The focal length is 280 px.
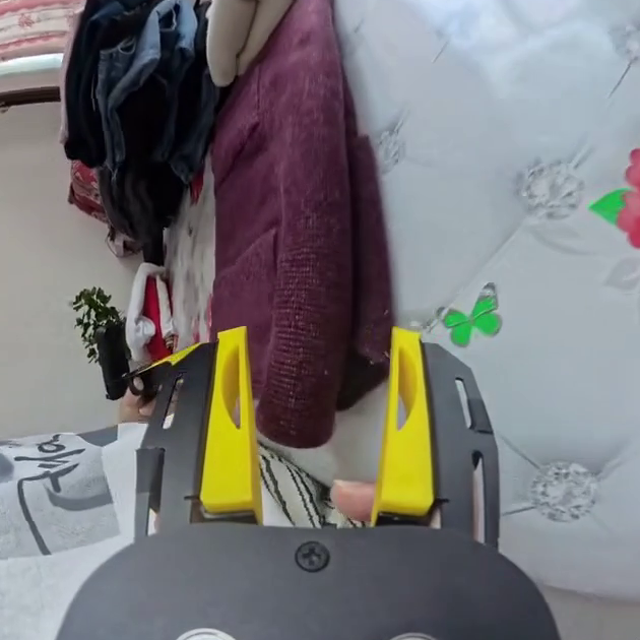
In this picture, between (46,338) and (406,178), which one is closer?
(406,178)

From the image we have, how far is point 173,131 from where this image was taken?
1.799 feet

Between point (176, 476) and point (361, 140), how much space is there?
25.6 cm

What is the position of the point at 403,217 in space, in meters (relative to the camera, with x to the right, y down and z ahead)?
(0.060, -0.073, 0.193)

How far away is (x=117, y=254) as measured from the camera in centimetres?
162.1

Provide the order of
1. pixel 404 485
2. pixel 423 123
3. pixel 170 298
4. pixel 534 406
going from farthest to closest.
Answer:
pixel 170 298, pixel 423 123, pixel 534 406, pixel 404 485

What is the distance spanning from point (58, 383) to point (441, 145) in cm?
212.0

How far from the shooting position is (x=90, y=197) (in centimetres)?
136.1

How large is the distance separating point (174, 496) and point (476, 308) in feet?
0.55

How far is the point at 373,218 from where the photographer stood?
207 millimetres

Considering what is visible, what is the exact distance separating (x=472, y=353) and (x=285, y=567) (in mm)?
152

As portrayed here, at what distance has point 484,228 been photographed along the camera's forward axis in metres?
0.15

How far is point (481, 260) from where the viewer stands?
0.495 ft

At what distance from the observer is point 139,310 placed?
1.01 meters

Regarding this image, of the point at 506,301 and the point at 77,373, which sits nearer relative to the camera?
the point at 506,301

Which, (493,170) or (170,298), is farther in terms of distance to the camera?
(170,298)

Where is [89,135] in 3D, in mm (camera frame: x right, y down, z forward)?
(-490, -411, 417)

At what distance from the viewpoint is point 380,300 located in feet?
0.66

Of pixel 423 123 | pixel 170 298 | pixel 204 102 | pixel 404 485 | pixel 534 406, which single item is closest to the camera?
pixel 404 485

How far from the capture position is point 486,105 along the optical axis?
0.13m

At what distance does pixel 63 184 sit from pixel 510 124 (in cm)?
250.2

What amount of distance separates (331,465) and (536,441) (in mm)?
188

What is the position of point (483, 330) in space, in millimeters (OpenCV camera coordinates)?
(95, 5, 151)
